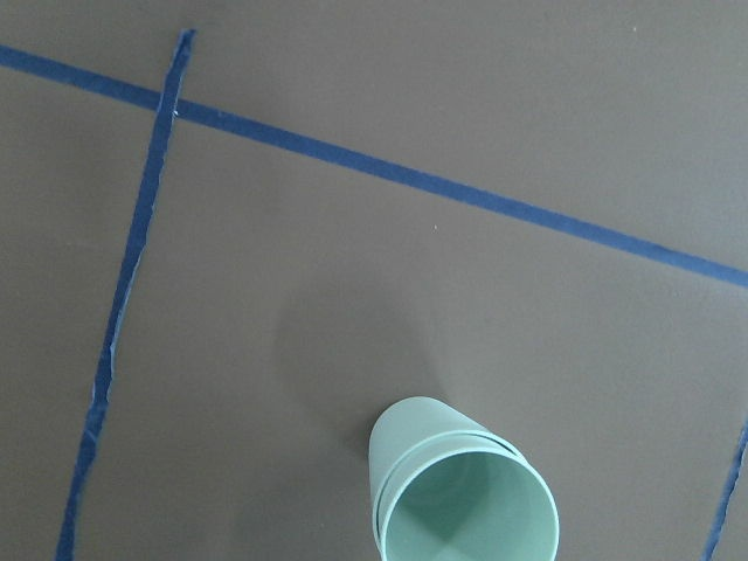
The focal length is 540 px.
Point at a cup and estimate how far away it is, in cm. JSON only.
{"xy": [494, 505], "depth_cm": 29.6}
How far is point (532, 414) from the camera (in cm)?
34.1
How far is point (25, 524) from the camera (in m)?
0.296
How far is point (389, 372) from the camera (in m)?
0.325
